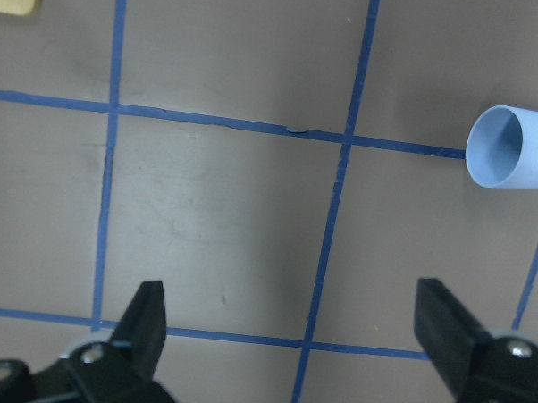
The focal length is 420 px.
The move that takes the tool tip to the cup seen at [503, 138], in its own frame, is 230 millimeters to the right, 32 millimeters up and 282 millimeters forward.
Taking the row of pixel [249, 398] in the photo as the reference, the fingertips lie above it.
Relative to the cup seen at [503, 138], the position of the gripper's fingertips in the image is lower.
